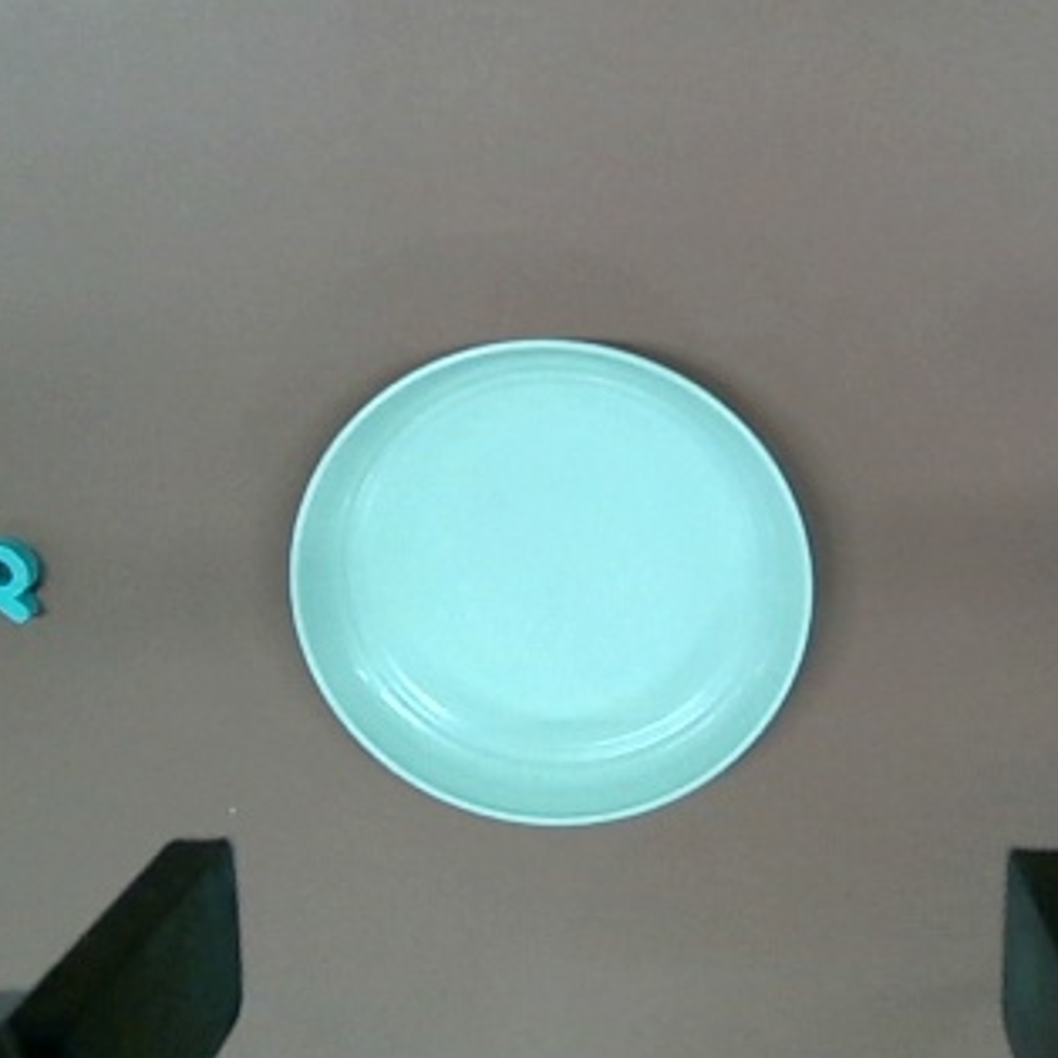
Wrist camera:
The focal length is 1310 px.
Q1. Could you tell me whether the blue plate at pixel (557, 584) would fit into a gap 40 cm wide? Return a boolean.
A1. True

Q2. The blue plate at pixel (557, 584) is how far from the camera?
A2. 0.517 m

